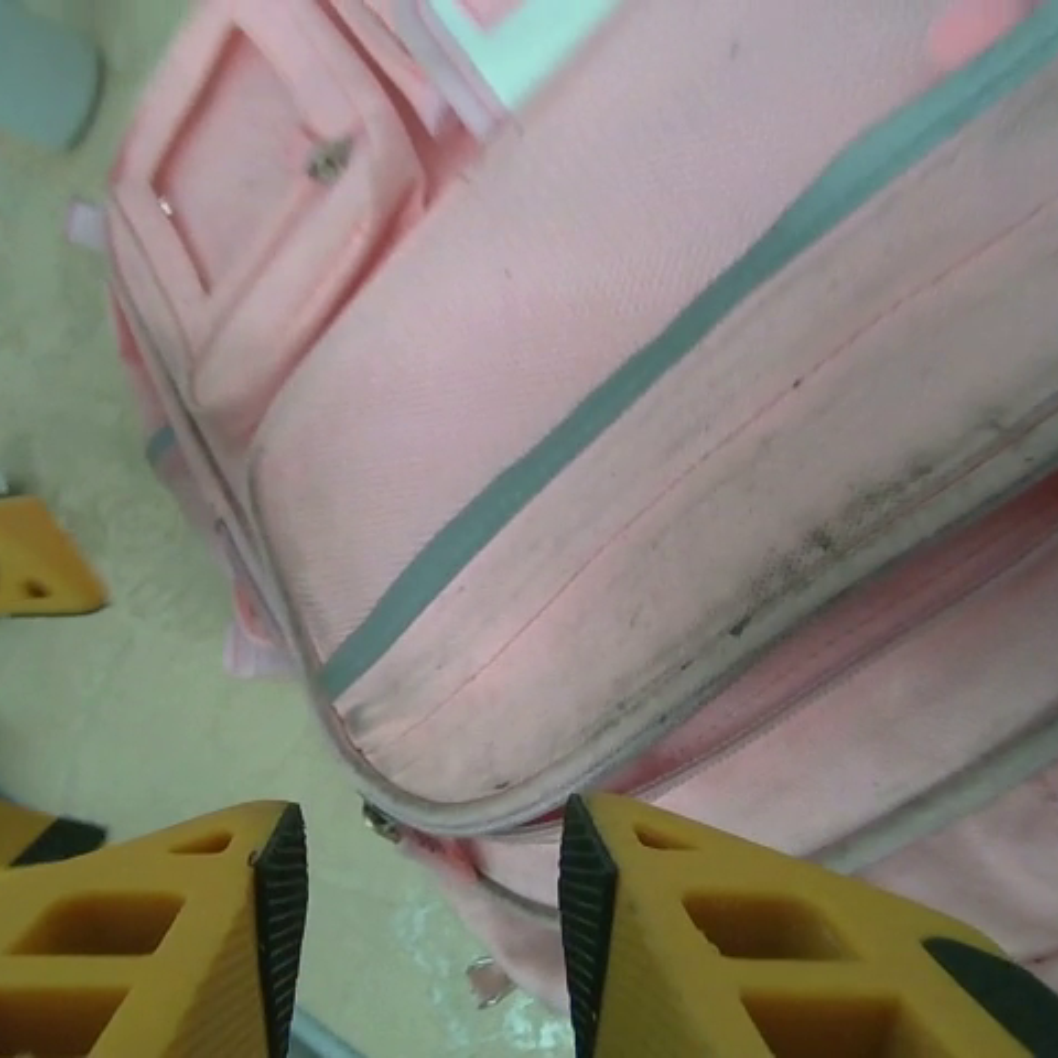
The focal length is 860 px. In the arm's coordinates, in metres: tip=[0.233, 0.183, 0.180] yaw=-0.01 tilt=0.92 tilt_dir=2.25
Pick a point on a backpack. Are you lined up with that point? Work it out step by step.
Backpack: at (638, 375)
Where the gripper would land, going straight down: (762, 787)
Error right in the image ≈ -0.012 m
Error up in the image ≈ 0.082 m
Image right, in the arm's axes = (cos(yaw), sin(yaw)) = (cos(-0.01), sin(-0.01)) = (1.000, -0.010)
Image up, in the arm's axes = (-sin(yaw), cos(yaw)) = (0.010, 1.000)
Move = error right × image right + error up × image up = -0.012 × (1.000, -0.010) + 0.082 × (0.010, 1.000) = (-0.011, 0.082) m
Target = tip + move = (0.233, 0.183) + (-0.011, 0.082) = (0.222, 0.265) m
Length of the move = √((-0.011)² + 0.082²) = 0.083 m
Lined up (within 0.02 m)? 0.083 ≥ 0.02, so no
